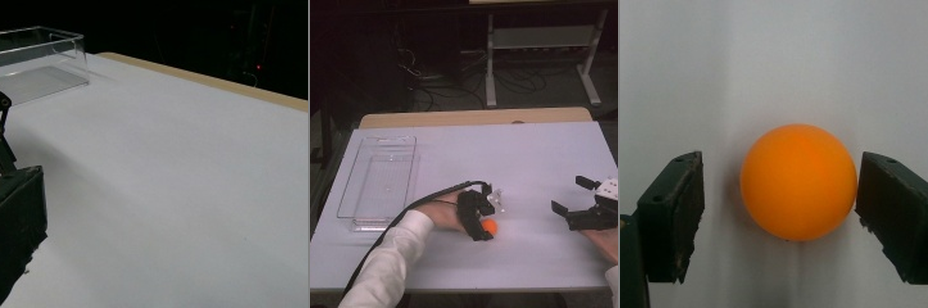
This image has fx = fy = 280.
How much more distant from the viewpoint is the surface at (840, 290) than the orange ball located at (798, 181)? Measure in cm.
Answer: 3.5 cm.
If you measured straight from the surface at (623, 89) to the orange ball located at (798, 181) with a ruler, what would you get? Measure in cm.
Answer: 9.7 cm.
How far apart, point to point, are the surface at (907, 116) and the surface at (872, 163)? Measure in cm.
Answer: 5.2 cm.
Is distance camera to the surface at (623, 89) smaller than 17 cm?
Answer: Yes.
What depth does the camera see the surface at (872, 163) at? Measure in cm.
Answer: 8.9 cm.
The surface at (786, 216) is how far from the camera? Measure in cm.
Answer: 8.9 cm.
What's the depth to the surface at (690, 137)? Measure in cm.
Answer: 12.5 cm.
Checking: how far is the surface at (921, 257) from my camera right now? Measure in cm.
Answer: 7.0 cm.
